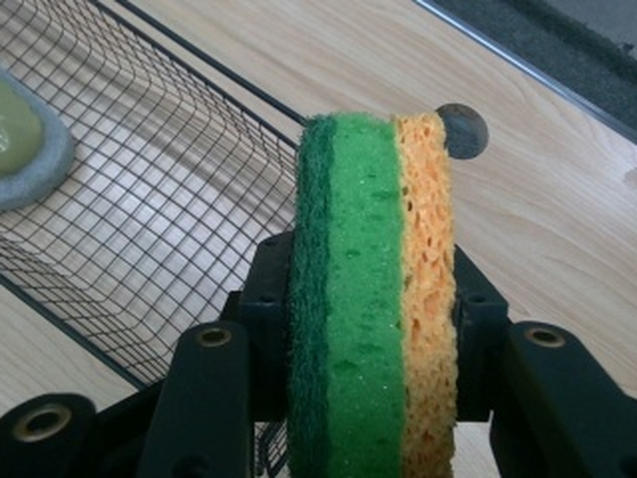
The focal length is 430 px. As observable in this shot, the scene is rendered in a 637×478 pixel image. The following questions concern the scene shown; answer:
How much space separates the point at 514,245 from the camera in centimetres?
32.1

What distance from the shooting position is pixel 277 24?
34.5 centimetres

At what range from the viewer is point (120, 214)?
291 millimetres

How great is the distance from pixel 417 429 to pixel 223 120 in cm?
28.9

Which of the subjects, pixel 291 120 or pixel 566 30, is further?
pixel 566 30

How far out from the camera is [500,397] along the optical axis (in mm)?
76

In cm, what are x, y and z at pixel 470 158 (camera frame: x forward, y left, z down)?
(33.7, -11.9, -6.3)

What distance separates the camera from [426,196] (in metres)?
0.073

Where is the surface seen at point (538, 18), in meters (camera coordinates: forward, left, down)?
(1.163, -0.595, -0.595)

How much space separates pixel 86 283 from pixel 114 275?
1.8 centimetres

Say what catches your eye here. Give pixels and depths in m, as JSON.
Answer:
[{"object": "basket", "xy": [144, 200], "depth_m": 0.296}]

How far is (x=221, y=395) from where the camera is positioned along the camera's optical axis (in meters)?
0.060

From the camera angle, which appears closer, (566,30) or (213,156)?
(213,156)

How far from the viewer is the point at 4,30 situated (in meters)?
0.314

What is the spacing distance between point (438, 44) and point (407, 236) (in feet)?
1.126

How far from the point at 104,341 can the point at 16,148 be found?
0.130 m

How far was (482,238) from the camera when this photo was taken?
32.0 cm

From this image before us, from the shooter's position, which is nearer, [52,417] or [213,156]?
[52,417]
